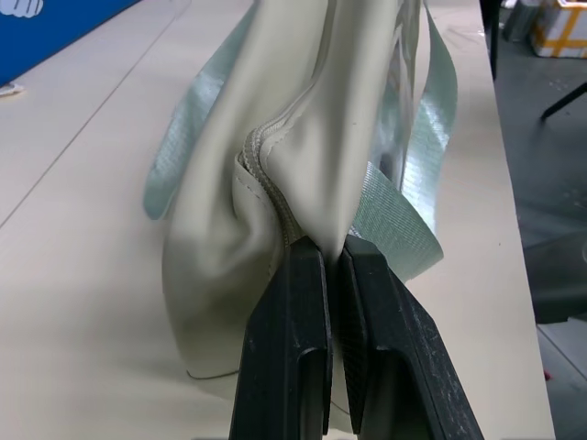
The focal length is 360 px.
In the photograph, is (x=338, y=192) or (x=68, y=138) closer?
(x=338, y=192)

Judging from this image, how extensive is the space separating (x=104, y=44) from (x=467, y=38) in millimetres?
431

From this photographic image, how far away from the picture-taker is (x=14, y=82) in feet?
1.238

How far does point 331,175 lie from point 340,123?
0.016m

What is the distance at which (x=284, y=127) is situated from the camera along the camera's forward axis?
0.336 feet

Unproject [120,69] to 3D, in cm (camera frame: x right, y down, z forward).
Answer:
(-18.9, -16.8, 38.9)

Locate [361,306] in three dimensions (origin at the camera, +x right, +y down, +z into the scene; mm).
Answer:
(12, 15, 65)

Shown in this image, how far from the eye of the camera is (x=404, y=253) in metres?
0.121

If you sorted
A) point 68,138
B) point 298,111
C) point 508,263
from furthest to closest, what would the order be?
point 68,138 > point 508,263 > point 298,111

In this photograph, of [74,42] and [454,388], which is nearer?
[454,388]

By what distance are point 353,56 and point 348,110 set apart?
2.2 centimetres

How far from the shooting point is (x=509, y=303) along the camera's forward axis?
0.220 meters

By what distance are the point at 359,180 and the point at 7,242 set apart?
28.1 centimetres

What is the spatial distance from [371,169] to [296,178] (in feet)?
0.097

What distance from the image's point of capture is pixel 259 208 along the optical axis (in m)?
0.094

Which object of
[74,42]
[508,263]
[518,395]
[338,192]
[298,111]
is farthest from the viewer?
[74,42]

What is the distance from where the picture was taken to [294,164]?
0.299ft

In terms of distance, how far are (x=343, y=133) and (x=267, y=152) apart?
0.067 ft

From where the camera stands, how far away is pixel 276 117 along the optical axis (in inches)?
4.29

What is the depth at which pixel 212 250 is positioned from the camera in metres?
0.096

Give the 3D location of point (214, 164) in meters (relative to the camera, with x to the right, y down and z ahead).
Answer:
(-0.023, -0.017, 0.105)

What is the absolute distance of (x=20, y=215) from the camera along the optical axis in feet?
0.892

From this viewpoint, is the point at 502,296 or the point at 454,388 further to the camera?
the point at 502,296
